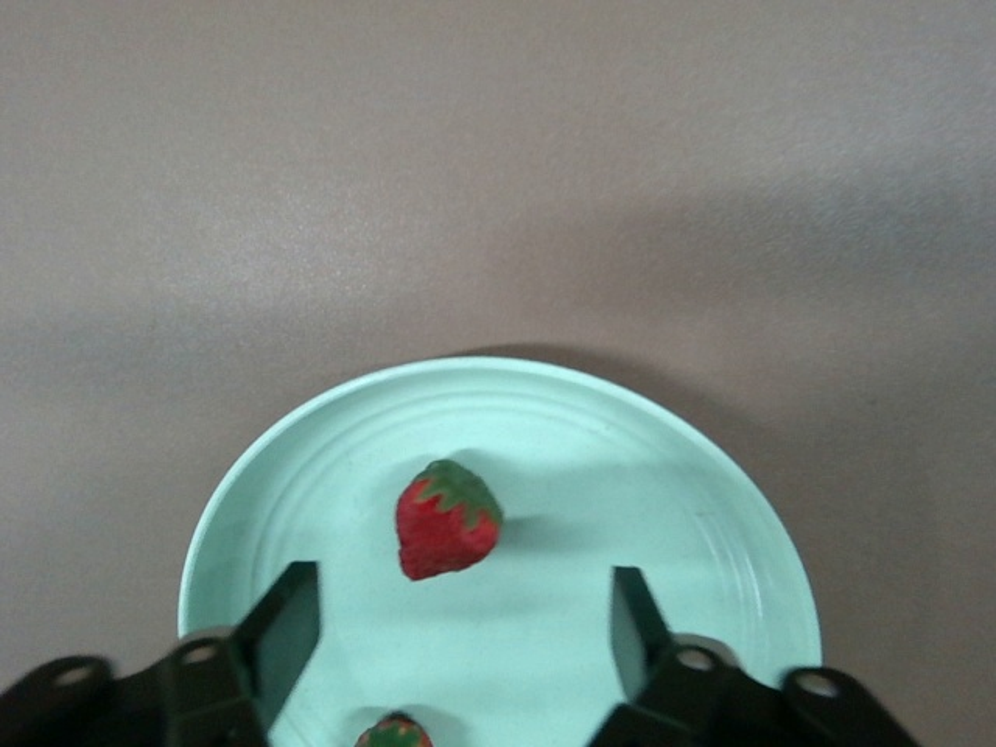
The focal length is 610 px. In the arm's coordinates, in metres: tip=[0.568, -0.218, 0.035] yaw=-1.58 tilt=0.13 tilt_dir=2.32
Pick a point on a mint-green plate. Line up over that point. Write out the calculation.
Mint-green plate: pixel (492, 652)
Going straight down, the gripper lands at: (475, 571)
Gap right in the picture ≈ 0.002 m
Gap up in the picture ≈ -0.038 m
Picture right, in the arm's axes = (cos(yaw), sin(yaw)) = (cos(-1.58), sin(-1.58)) = (-0.009, -1.000)
Picture up, in the arm's axes = (-sin(yaw), cos(yaw)) = (1.000, -0.009)
Move = gap right × picture right + gap up × picture up = 0.002 × (-0.009, -1.000) + (-0.038) × (1.000, -0.009) = (-0.038, -0.002) m
Target = tip + move = (0.568, -0.218) + (-0.038, -0.002) = (0.530, -0.220) m
Distance to move = √((-0.038)² + (-0.002)²) = 0.038 m
Lined up before moving (within 0.02 m)? 0.038 ≥ 0.02, so no
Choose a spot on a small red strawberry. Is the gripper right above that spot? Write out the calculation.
Small red strawberry: pixel (447, 514)
Going straight down, the gripper lands at: (475, 571)
Gap right in the picture ≈ -0.007 m
Gap up in the picture ≈ 0.021 m
Picture right, in the arm's axes = (cos(yaw), sin(yaw)) = (cos(-1.58), sin(-1.58)) = (-0.009, -1.000)
Picture up, in the arm's axes = (-sin(yaw), cos(yaw)) = (1.000, -0.009)
Move = gap right × picture right + gap up × picture up = -0.007 × (-0.009, -1.000) + 0.021 × (1.000, -0.009) = (0.021, 0.007) m
Target = tip + move = (0.568, -0.218) + (0.021, 0.007) = (0.589, -0.211) m
Distance to move = √(0.021² + 0.007²) = 0.022 m
Lined up (within 0.02 m)? 0.022 ≥ 0.02, so no
